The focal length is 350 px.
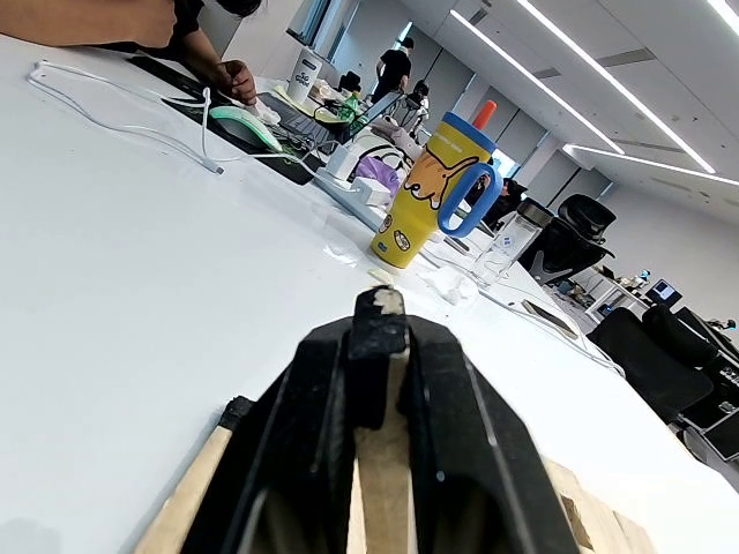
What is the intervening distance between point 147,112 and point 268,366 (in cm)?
43.7

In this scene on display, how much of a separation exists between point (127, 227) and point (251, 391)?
161 millimetres

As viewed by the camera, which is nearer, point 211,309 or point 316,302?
point 211,309

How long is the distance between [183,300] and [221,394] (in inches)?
3.02

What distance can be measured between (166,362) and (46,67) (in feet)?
1.492

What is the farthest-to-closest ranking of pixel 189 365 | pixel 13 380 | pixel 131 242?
1. pixel 131 242
2. pixel 189 365
3. pixel 13 380

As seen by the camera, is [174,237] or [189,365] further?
[174,237]

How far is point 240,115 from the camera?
0.580 meters

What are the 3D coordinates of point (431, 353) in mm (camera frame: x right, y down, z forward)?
(11, 11, 70)

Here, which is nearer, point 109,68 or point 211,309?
point 211,309

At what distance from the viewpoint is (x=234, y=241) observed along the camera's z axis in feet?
1.052

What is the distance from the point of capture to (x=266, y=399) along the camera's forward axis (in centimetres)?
6.7

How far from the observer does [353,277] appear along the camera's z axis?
0.405 metres

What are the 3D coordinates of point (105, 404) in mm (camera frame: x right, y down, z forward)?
(-117, 45, 151)

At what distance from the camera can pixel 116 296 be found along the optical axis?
0.659 feet

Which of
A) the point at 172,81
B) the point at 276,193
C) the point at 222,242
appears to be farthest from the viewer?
the point at 172,81

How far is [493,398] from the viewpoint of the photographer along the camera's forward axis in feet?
0.208

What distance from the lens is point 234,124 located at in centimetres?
57.9

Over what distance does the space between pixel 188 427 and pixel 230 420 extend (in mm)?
19

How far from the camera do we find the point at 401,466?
0.257 feet

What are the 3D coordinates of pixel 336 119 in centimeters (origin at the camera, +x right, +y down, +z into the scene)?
(-13.5, -61.6, 118.3)

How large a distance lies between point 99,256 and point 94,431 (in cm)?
12.6

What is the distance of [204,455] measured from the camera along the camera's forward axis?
14.2 centimetres
